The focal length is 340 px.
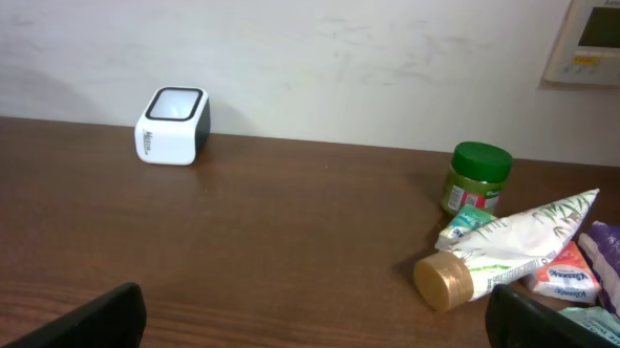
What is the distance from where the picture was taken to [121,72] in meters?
0.603

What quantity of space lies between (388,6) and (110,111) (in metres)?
0.527

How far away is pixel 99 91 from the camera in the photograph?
0.623m

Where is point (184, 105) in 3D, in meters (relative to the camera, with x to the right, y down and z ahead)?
(-0.197, -0.108, 0.536)

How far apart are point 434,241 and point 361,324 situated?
0.152 meters

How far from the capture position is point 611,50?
1.673 ft

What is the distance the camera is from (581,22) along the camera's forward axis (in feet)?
1.627

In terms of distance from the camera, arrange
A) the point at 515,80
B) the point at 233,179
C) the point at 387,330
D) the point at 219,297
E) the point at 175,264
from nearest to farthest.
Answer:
the point at 387,330, the point at 219,297, the point at 175,264, the point at 233,179, the point at 515,80

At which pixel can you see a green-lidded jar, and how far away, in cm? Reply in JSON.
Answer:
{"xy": [477, 176], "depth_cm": 39.8}

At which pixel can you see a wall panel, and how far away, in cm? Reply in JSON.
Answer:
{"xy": [606, 38], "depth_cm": 50.2}

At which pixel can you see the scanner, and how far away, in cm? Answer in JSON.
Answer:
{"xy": [173, 124], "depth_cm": 50.0}

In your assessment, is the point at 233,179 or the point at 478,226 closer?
the point at 478,226

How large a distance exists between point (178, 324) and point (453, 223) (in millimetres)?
294

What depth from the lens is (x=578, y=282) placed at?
1.024ft

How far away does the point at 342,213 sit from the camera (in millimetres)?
433

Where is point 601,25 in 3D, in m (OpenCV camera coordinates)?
(0.428, -0.218, 0.495)

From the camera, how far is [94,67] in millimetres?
603

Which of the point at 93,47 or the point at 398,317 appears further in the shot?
the point at 93,47

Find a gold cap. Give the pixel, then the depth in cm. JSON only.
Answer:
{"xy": [444, 281], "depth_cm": 28.2}

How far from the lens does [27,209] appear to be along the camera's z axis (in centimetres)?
40.8

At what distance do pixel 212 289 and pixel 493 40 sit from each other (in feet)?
1.756
